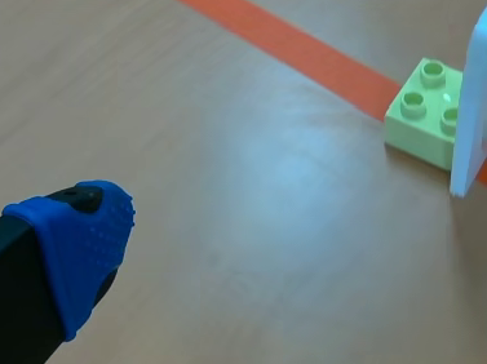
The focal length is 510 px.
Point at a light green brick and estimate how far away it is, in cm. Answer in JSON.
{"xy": [428, 112], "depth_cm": 18.3}
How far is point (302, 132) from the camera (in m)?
0.206
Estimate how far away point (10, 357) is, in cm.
7.9
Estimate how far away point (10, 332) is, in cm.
7.9
